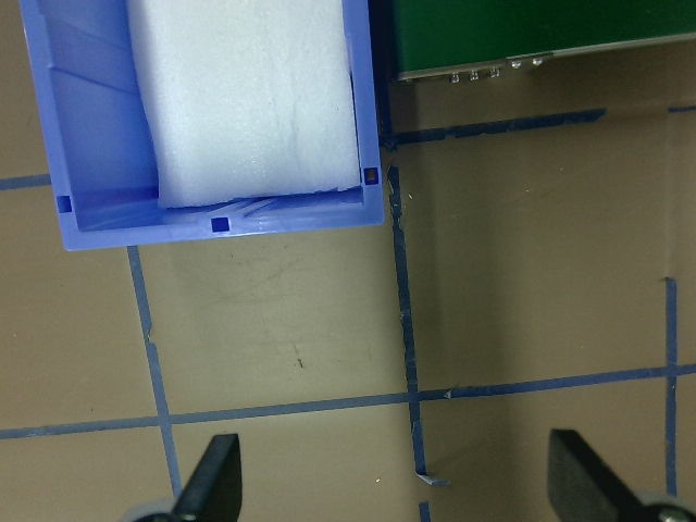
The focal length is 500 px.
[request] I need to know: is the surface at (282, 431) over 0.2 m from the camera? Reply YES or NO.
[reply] YES
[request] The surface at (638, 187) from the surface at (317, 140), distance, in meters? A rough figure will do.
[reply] 0.28 m or so.
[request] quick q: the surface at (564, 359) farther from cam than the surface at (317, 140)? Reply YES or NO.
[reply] YES
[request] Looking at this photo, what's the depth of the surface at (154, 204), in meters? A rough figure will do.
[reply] Close to 0.41 m.
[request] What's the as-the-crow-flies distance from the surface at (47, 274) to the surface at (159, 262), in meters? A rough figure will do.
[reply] Straight line: 0.11 m.
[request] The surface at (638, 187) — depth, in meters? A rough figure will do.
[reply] About 0.44 m from the camera.
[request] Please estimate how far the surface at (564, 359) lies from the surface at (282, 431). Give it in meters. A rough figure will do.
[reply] The distance is about 0.28 m.
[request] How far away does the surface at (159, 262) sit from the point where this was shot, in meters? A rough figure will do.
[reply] Roughly 0.46 m.
